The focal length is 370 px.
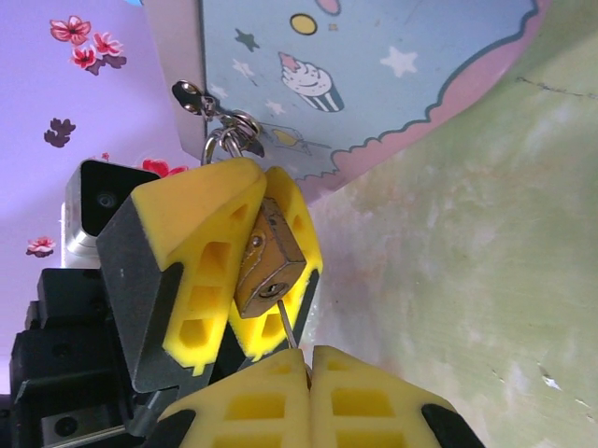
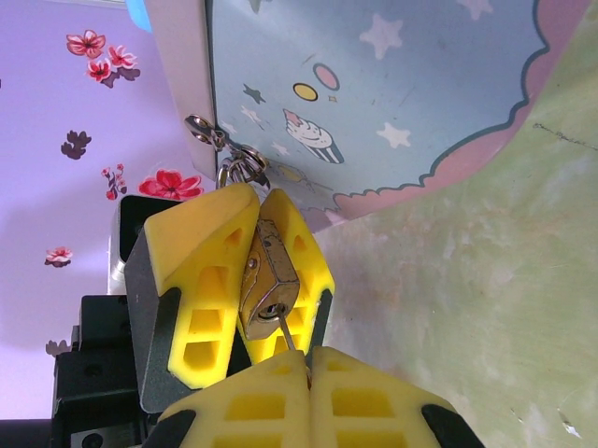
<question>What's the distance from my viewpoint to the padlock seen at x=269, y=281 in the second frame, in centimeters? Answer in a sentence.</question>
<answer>The camera sees the padlock seen at x=269, y=281 in the second frame at a depth of 10.0 cm.</answer>
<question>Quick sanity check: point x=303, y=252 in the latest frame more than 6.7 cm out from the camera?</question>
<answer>yes</answer>
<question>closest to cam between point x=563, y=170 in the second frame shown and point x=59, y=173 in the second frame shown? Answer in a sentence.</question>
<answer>Looking at point x=563, y=170 in the second frame shown and point x=59, y=173 in the second frame shown, what sits nearer the lens is point x=563, y=170 in the second frame shown.</answer>
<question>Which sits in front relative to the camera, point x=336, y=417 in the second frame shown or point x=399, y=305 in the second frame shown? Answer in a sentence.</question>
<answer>Of point x=399, y=305 in the second frame shown and point x=336, y=417 in the second frame shown, the one nearer the lens is point x=336, y=417 in the second frame shown.</answer>
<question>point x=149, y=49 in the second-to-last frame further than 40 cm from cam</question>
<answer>yes</answer>
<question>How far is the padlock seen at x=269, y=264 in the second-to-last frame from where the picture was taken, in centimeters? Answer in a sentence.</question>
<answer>The camera's distance to the padlock seen at x=269, y=264 in the second-to-last frame comes out to 10.1 cm.</answer>
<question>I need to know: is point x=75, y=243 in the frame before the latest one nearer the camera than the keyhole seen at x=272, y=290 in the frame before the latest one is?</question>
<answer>no</answer>
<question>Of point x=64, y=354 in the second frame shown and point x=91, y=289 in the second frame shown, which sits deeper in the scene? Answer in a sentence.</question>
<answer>For point x=64, y=354 in the second frame shown versus point x=91, y=289 in the second frame shown, the deeper object is point x=91, y=289 in the second frame shown.</answer>
